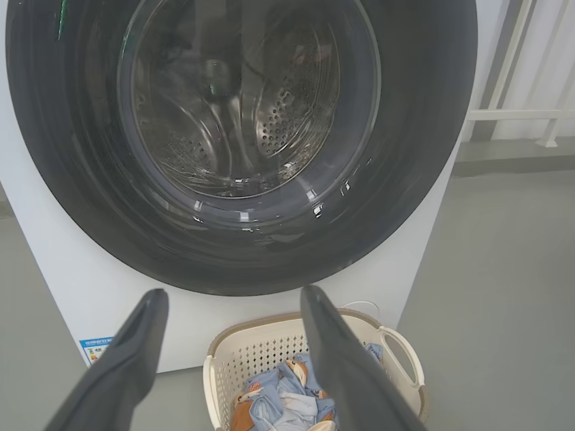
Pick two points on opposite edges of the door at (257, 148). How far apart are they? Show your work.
True size ≈ 46.0 cm
Opposite edges: (28, 148), (451, 148)
Size in pixels = 451 - 28 = 423 px
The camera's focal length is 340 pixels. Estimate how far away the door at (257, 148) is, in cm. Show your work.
Distance from the camera = focal length * true size / size in pixels = 340 * 46.0 / 423 = 37.0 cm
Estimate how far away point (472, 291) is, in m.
0.774
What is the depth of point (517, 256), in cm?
88.2
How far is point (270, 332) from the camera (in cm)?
55.3
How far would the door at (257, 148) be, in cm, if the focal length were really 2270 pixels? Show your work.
Distance from the camera = focal length * true size / size in pixels = 2270 * 46.0 / 423 = 246.9 cm
